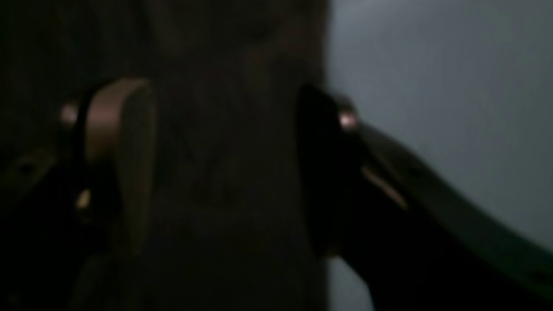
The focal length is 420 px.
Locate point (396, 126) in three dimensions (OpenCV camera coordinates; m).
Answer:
(0.056, -0.014, 0.204)

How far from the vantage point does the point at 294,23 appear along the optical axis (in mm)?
237

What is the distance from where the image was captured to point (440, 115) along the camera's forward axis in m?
0.20

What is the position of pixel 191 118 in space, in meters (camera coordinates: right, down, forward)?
(-0.050, -0.022, 0.239)

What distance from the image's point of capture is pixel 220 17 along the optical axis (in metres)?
0.26

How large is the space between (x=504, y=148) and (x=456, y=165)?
20 millimetres

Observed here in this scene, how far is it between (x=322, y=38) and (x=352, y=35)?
15mm

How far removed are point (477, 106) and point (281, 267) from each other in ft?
0.39

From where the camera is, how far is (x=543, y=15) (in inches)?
8.00

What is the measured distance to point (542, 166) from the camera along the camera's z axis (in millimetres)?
189

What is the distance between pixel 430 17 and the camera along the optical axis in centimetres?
21.4

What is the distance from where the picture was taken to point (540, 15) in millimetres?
203

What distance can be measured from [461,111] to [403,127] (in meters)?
0.03

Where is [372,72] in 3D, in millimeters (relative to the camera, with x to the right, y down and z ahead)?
(47, -42, 213)

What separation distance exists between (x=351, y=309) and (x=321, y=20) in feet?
0.48

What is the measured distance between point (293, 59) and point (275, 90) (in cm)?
2.0

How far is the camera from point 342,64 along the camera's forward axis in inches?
8.56

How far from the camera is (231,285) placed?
214 mm
